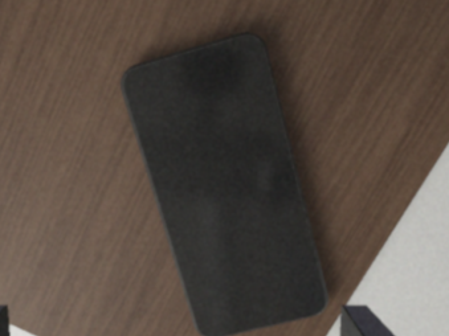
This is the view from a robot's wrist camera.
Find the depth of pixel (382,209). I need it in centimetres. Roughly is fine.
24
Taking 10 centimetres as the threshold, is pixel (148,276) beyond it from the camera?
yes
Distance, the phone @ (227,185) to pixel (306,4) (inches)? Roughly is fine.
4
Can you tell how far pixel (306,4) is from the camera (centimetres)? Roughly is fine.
22
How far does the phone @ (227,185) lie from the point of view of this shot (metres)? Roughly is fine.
0.23
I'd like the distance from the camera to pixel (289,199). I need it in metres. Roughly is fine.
0.23
